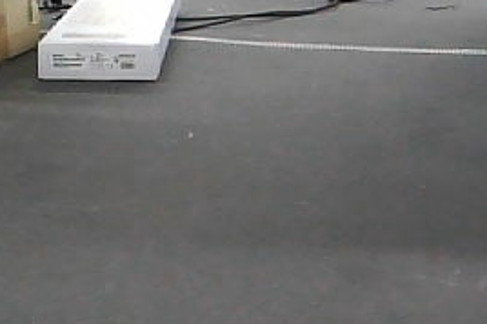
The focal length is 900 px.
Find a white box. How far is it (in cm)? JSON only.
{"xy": [113, 37], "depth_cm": 107.7}
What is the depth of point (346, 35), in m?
1.380
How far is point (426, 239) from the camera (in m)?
0.650
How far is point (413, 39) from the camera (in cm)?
137.9
